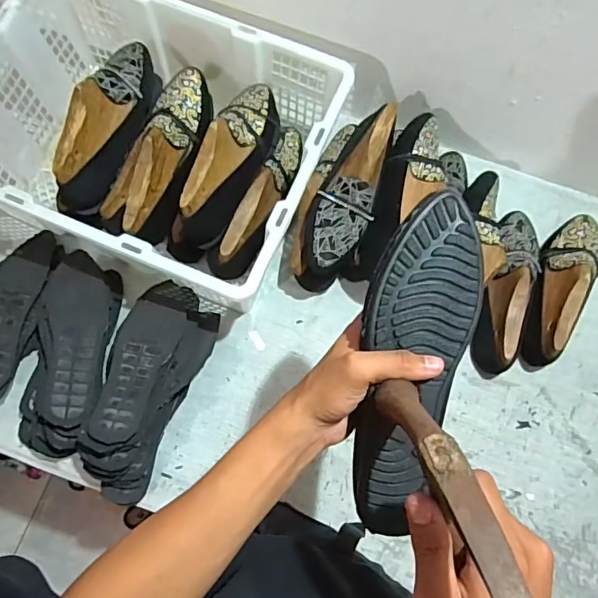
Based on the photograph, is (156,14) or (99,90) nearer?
(99,90)

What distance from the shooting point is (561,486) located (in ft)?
2.176

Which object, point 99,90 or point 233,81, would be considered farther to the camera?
point 233,81

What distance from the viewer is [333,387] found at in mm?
340

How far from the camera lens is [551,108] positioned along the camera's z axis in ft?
2.334

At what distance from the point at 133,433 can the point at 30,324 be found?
255 millimetres

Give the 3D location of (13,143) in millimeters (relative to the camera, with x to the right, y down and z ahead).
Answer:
(-427, -226, 766)

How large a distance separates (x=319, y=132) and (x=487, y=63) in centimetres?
23.3

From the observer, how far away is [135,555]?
32.8 centimetres

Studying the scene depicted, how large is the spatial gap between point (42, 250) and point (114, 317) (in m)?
0.164

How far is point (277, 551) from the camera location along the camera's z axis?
37.8 centimetres

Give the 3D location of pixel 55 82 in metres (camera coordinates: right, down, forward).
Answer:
(-0.379, -0.329, 0.812)

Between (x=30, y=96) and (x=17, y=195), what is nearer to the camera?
(x=17, y=195)

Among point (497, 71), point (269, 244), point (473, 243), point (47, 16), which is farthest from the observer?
point (47, 16)

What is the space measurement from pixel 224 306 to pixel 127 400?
0.212 metres

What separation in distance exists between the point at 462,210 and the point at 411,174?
13.74 inches

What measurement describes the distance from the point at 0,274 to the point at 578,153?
33.89 inches

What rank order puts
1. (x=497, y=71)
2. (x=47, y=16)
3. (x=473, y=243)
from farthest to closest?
(x=47, y=16) → (x=497, y=71) → (x=473, y=243)

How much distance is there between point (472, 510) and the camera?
0.718 ft

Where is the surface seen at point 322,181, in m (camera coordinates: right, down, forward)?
(0.031, -0.157, 0.713)

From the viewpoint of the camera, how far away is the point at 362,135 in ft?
2.330

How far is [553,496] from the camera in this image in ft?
2.164

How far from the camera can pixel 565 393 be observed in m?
0.710
